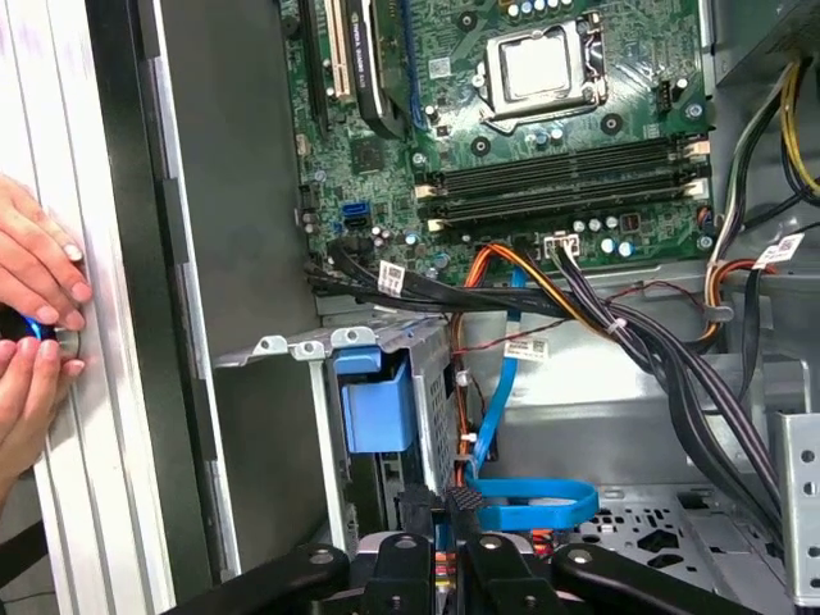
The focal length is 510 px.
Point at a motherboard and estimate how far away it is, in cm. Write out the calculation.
Pixel: (531, 124)
Opposite edges: (296, 141), (707, 141)
Apparent size = 707 - 296 = 411 px
True size ≈ 24.2 cm
Distance = focal length · true size / apparent size = 510 · 24.2 / 411 = 30.0 cm
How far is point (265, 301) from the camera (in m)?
0.280
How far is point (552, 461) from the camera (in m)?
0.334
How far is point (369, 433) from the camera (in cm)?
19.1
